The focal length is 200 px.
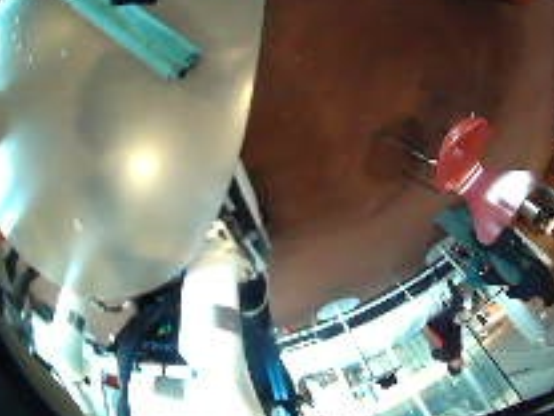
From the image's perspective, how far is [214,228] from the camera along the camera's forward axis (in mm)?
369

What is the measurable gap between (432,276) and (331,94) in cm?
328.7

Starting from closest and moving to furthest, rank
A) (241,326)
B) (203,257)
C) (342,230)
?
1. (241,326)
2. (203,257)
3. (342,230)

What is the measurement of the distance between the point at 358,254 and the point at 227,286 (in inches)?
69.25

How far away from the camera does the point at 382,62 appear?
76.4 cm

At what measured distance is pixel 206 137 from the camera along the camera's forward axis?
0.617 ft

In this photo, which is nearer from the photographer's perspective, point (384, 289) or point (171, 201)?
point (171, 201)

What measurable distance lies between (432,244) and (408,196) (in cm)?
131.2

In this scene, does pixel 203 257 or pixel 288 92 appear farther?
pixel 288 92

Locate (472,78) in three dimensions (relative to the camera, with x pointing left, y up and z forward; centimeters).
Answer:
(-144.4, 89.3, 81.0)

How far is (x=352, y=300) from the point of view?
2.491m

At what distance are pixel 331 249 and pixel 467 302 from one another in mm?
2826

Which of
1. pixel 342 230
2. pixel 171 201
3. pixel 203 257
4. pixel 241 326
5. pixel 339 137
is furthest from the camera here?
pixel 342 230

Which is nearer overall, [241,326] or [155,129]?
[155,129]

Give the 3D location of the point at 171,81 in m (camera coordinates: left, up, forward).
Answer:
(0.101, 0.106, 0.149)

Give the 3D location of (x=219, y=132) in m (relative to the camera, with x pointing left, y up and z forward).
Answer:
(0.058, 0.071, 0.186)

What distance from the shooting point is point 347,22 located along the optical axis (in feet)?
2.071

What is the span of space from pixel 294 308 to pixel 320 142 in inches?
79.56

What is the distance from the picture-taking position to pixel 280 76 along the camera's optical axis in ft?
2.589

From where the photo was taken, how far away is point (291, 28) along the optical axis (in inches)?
25.44

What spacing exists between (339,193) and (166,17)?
130.0cm

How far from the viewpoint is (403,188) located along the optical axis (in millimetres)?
1380

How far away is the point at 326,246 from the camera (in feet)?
5.411
